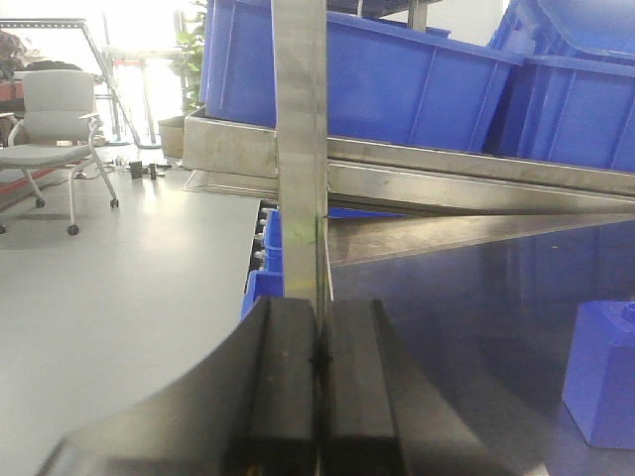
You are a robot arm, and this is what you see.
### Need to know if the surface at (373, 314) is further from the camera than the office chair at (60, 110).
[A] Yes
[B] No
[B] No

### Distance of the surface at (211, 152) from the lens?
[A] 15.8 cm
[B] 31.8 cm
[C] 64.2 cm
[C] 64.2 cm

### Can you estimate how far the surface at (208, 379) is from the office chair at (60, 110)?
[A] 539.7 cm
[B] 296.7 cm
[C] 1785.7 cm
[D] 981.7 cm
[B] 296.7 cm

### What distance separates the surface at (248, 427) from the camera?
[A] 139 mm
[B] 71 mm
[B] 71 mm

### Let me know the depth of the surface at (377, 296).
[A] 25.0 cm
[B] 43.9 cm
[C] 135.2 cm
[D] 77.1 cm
[B] 43.9 cm

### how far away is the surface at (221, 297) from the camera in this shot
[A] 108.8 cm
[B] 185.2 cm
[B] 185.2 cm

